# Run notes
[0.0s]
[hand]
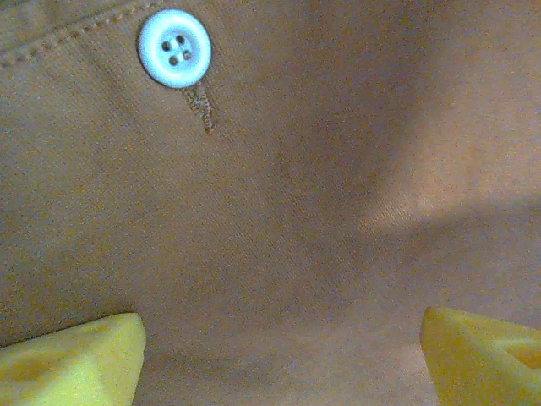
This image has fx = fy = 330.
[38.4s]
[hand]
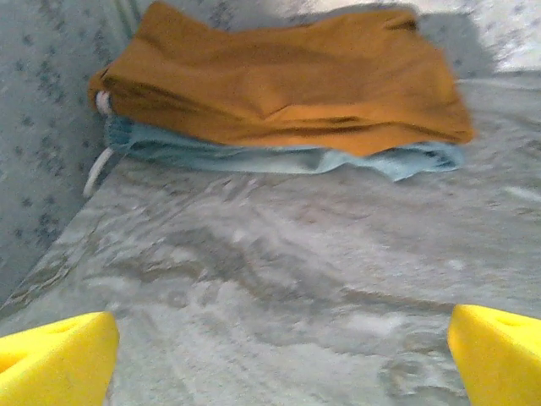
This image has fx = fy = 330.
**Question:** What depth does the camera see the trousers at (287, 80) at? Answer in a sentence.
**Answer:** Looking through the camera, the trousers at (287, 80) are about 34.6 cm away.

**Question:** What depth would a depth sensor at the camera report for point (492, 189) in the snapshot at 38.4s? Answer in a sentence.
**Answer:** The range from the camera to point (492, 189) in the snapshot at 38.4s is 30.5 cm.

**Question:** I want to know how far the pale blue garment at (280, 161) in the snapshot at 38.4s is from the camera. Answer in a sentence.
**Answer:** The distance between the lens and the pale blue garment at (280, 161) in the snapshot at 38.4s is 35.4 cm.

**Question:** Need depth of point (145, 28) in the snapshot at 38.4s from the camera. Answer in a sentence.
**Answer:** The distance from the camera to point (145, 28) in the snapshot at 38.4s comes out to 39.5 cm.

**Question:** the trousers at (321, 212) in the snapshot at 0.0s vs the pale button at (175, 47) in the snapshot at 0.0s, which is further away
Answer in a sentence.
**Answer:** Depth comparison of the trousers at (321, 212) in the snapshot at 0.0s and the pale button at (175, 47) in the snapshot at 0.0s: the farther is the trousers.

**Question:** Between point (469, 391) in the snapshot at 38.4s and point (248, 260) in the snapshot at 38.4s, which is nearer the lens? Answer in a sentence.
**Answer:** Between point (248, 260) in the snapshot at 38.4s and point (469, 391) in the snapshot at 38.4s, the one closer to the camera is point (469, 391) in the snapshot at 38.4s.

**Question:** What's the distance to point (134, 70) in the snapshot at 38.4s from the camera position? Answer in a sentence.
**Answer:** Point (134, 70) in the snapshot at 38.4s appears at a camera distance of 30.3 cm.

